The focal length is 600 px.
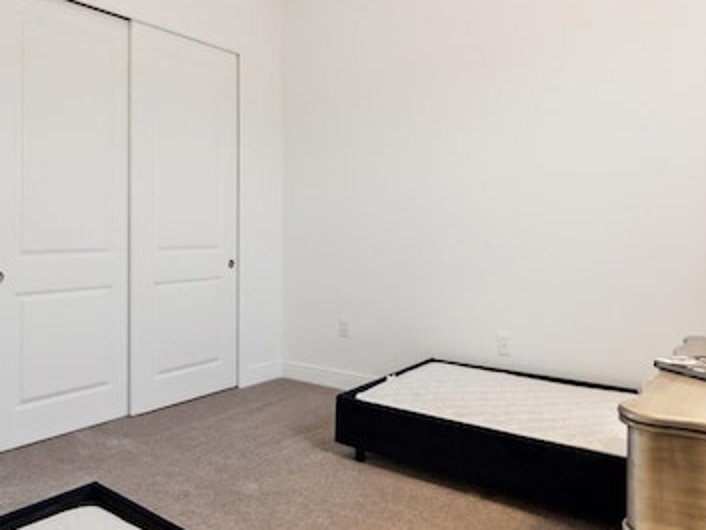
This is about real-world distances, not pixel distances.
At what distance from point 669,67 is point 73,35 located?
290 cm

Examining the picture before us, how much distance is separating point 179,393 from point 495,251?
6.64 feet

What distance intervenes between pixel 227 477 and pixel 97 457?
0.66m

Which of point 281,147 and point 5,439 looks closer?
point 5,439

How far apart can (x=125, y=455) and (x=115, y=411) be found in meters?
0.53

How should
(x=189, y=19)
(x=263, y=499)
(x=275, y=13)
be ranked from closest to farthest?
(x=263, y=499), (x=189, y=19), (x=275, y=13)

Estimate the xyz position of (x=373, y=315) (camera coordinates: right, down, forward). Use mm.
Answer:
(110, 311, 3873)

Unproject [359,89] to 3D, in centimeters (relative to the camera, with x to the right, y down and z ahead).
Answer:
(3, -114, 385)

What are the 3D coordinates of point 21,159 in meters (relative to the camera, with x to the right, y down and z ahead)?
(-1.60, -0.51, 2.72)

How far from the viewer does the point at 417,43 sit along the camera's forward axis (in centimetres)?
361

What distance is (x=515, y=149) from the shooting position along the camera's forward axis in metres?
3.33

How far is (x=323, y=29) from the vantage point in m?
3.98

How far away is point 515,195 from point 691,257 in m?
0.85

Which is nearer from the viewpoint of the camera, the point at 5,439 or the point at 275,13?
the point at 5,439

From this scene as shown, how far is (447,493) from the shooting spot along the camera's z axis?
8.41 ft

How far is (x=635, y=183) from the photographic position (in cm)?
303

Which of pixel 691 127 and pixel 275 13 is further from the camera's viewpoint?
pixel 275 13

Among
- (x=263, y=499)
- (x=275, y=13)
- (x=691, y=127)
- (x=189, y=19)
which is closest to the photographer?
(x=263, y=499)

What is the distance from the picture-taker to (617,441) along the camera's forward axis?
7.72ft

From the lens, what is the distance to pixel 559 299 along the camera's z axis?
3.25 metres

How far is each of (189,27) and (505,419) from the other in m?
2.77

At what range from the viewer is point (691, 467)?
122 centimetres

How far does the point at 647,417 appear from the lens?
4.04 feet
